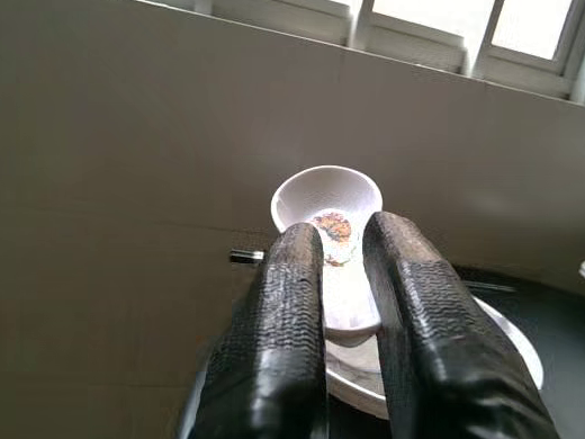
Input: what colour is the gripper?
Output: The gripper is black.
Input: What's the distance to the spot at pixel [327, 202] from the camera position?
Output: 208 mm
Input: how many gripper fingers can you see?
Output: There are two gripper fingers.
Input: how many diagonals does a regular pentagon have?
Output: Five diagonals
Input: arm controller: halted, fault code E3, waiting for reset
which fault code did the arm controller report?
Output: E3
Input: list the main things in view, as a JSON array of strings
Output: ["gripper", "ceramic piece with a printed pattern", "round dish", "plain wall or panel", "windows"]
